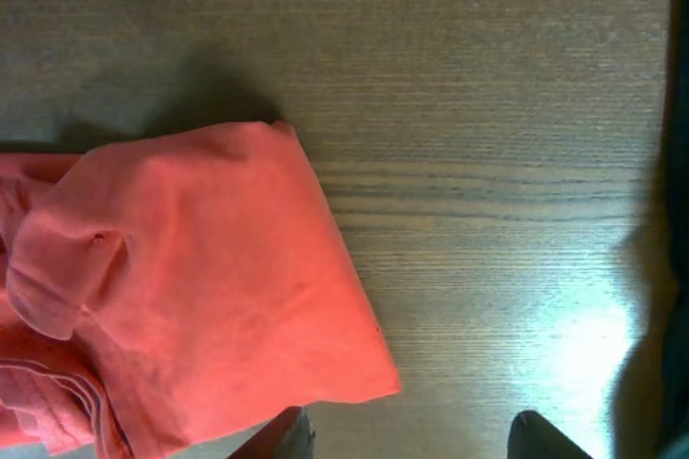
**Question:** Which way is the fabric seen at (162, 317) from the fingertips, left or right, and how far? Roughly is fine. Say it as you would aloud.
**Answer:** Left: eleven centimetres

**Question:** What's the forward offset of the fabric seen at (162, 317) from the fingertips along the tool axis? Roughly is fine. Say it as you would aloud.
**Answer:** Eleven centimetres

